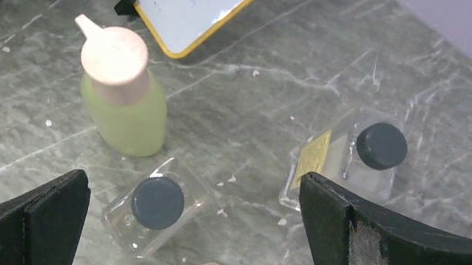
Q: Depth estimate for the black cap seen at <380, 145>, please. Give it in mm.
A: About 272 millimetres.
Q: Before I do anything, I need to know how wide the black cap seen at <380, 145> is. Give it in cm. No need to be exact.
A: About 4 centimetres.
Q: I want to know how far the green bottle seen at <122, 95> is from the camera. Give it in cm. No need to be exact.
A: About 27 centimetres.
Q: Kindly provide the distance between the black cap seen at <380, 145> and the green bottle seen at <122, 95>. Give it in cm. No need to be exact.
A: About 20 centimetres.
